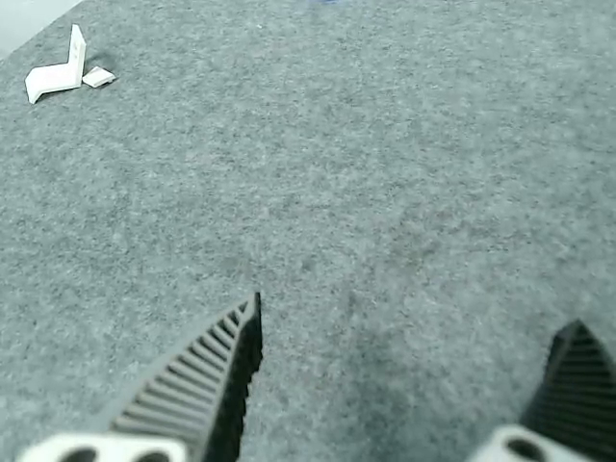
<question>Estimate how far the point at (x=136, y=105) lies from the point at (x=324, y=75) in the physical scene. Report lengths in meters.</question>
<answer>0.135 m</answer>
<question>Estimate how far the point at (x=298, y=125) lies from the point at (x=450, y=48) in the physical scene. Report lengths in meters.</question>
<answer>0.127 m</answer>
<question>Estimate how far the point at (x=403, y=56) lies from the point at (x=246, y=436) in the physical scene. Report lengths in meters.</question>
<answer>0.263 m</answer>
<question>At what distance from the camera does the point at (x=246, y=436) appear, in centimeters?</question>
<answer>17.2 cm</answer>
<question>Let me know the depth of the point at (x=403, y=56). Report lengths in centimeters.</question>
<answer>30.8 cm</answer>
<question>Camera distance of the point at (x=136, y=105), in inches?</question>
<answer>12.2 in</answer>
